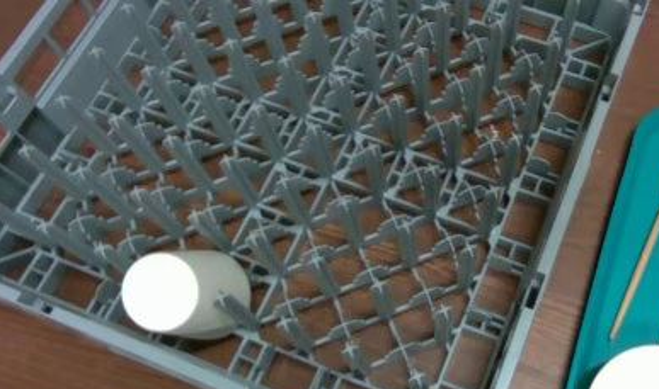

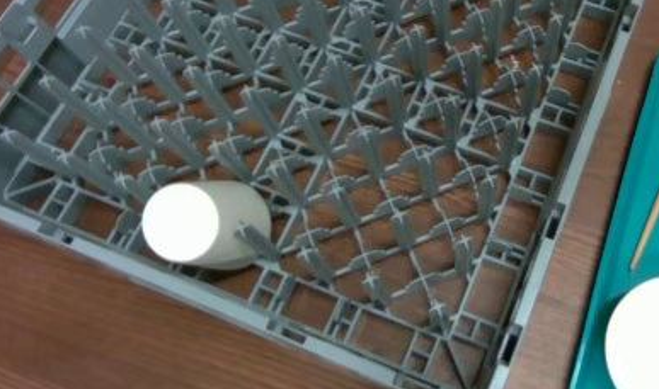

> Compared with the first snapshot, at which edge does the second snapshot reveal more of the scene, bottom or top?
bottom
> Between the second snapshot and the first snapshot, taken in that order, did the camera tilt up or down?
up
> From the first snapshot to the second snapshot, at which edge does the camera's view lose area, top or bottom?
top
